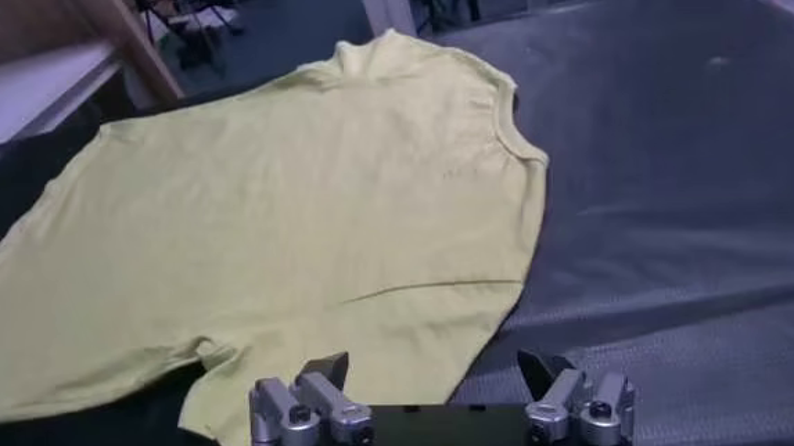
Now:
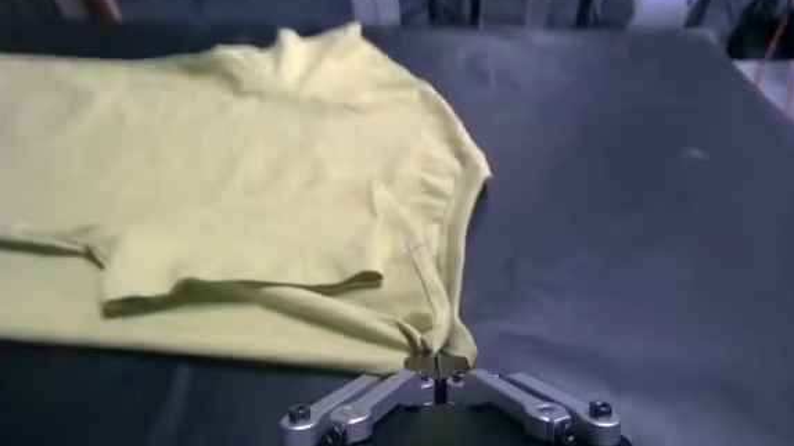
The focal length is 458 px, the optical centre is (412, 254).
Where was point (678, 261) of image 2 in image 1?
[731, 136]
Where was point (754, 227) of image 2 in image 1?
[791, 97]
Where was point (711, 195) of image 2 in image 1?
[744, 85]
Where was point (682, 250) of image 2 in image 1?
[732, 128]
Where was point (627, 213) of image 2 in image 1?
[675, 115]
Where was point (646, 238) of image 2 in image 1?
[698, 128]
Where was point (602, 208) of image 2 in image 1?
[652, 117]
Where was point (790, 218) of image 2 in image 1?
out of view
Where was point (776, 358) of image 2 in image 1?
out of view
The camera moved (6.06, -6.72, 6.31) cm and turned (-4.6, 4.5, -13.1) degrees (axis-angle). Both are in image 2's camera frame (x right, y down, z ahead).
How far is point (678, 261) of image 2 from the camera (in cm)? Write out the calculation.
Match in image 1: (731, 136)
Lens distortion: small
Without the rotation = (731, 136) rotated by (4.6, -4.5, 13.1) degrees = (707, 173)
Shift in y = 173 - 261 = -88 px
Pixels from centre = 173 - 254 = -81 px
Depth = (focal length * move down - pixels from centre * move ahead) / shift = (458 * (-6.72) - (-81) * 6.31) / (-88) = (-3077.76 - (-511.11)) / (-88) = -2566.65 / (-88) = 29.2 cm
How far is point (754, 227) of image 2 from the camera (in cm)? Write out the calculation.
Match in image 1: (791, 97)
Lens distortion: small
Without the rotation = (791, 97) rotated by (4.6, -4.5, 13.1) degrees = (770, 150)
Shift in y = 150 - 227 = -77 px
Pixels from centre = 150 - 254 = -104 px
Depth = (focal length * move down - pixels from centre * move ahead) / shift = (458 * (-6.72) - (-104) * 6.31) / (-77) = (-3077.76 - (-656.24)) / (-77) = -2421.52 / (-77) = 31.4 cm
